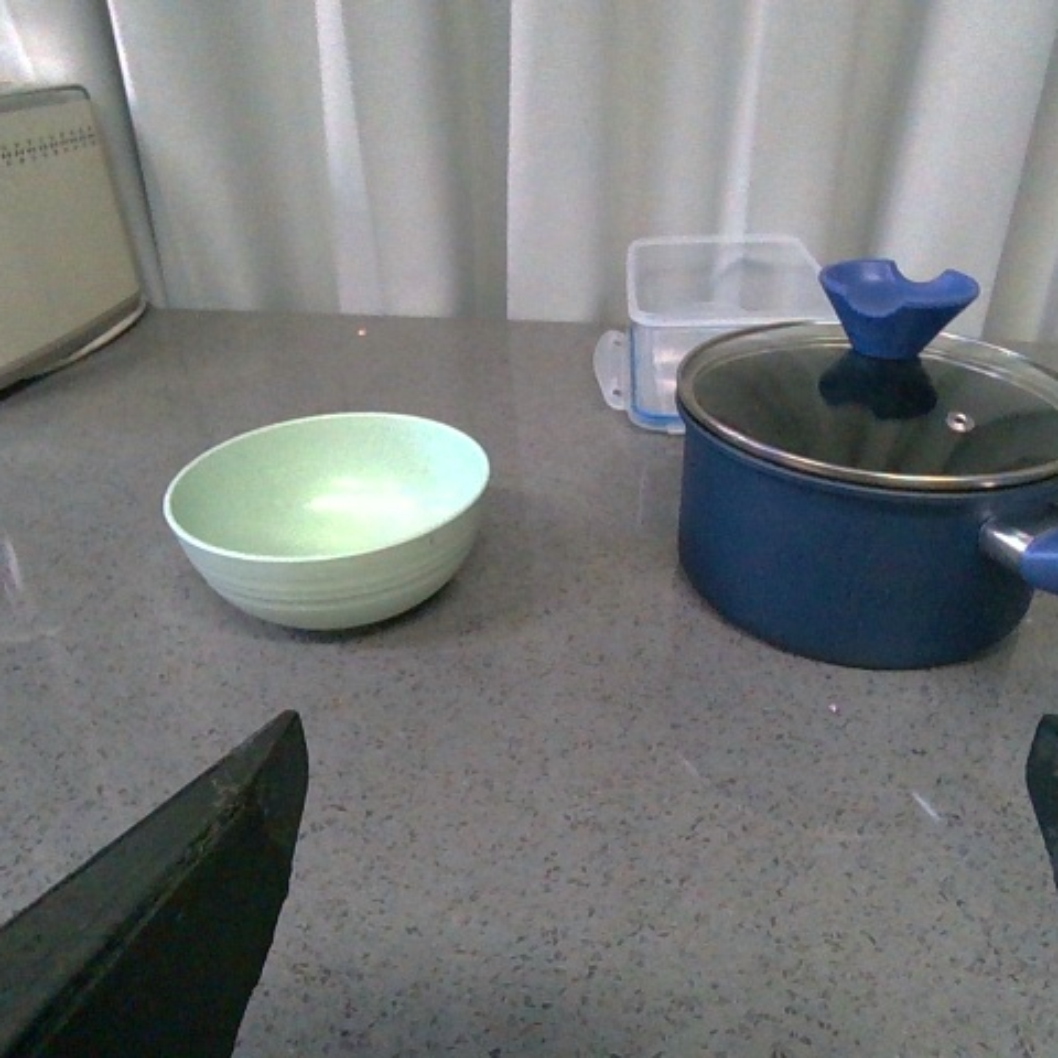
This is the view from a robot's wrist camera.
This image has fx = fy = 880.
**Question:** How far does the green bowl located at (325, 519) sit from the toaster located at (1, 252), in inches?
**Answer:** Roughly 13.3 inches in a straight line.

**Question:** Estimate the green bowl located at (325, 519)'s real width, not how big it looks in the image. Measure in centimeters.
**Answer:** I'd say 11.9 centimeters.

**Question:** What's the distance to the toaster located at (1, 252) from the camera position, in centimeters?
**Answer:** About 55.8 centimeters from the camera.

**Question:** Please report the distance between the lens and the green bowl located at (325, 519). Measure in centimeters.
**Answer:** Somewhere near 41.5 centimeters.

